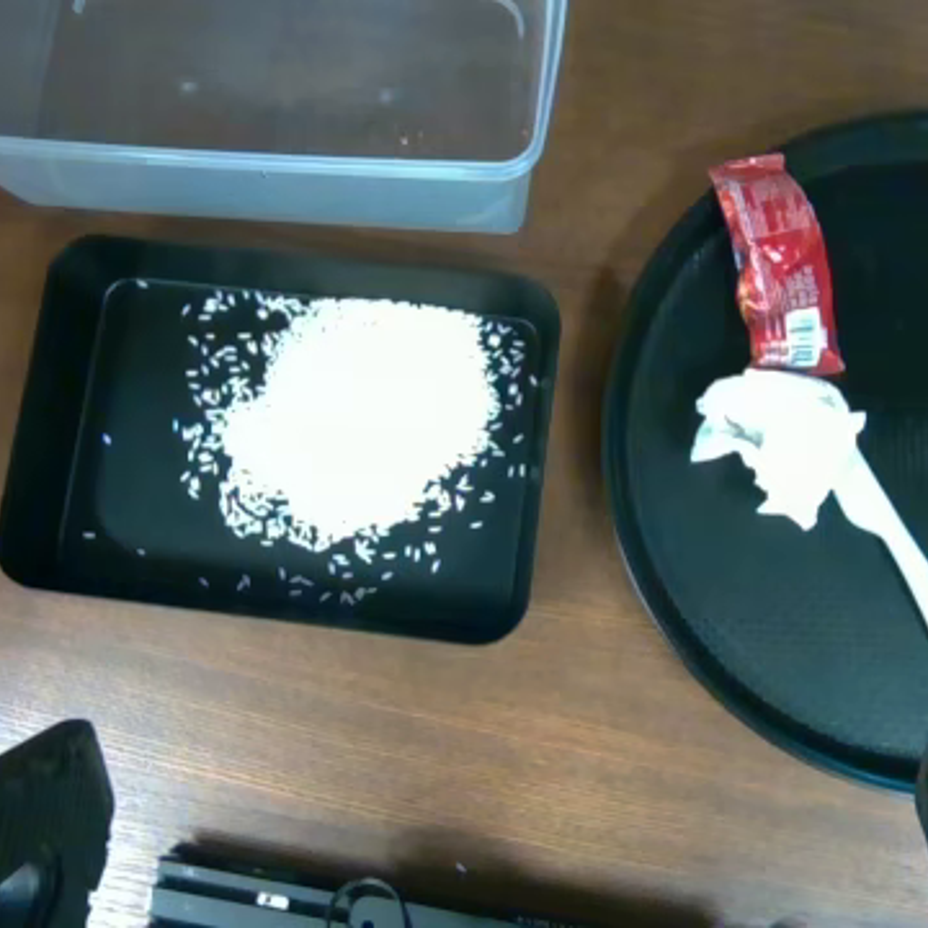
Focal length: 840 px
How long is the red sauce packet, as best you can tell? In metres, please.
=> 0.118
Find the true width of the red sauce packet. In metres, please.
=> 0.046
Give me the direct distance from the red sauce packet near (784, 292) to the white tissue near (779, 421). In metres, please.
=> 0.069
